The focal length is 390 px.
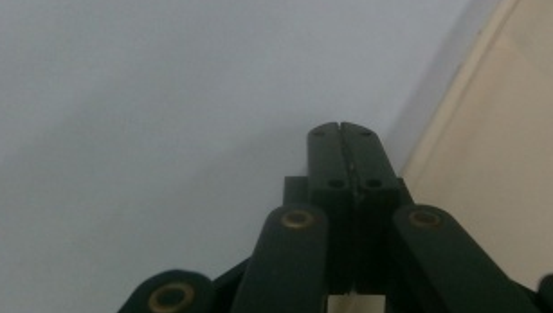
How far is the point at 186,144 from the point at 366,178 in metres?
0.06

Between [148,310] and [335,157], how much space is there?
0.05 metres

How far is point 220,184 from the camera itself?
11.2 cm

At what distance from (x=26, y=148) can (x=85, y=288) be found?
43 mm

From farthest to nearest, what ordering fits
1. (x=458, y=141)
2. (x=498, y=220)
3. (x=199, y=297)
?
(x=458, y=141) > (x=498, y=220) > (x=199, y=297)

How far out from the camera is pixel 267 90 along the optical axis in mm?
119

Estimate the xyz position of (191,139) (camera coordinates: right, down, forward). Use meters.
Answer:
(-0.024, -0.005, 0.115)

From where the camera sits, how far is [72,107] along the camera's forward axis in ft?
0.38

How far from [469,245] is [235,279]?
0.127 ft

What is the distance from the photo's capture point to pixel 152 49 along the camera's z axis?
121 millimetres

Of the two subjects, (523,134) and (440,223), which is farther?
(523,134)

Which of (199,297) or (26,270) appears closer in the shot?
(199,297)

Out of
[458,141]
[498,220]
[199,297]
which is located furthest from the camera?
[458,141]

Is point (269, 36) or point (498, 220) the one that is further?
point (269, 36)

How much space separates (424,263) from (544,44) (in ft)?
0.37

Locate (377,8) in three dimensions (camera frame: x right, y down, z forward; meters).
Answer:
(0.034, -0.050, 0.128)

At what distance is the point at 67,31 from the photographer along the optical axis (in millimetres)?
122

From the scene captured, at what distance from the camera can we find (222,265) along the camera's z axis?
108mm

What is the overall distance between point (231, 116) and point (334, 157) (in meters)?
0.04

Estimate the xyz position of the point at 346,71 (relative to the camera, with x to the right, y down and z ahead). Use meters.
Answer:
(0.022, -0.027, 0.122)

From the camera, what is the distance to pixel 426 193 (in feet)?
0.32

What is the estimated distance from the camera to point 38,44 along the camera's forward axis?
12.1 cm

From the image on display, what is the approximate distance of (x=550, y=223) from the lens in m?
0.10
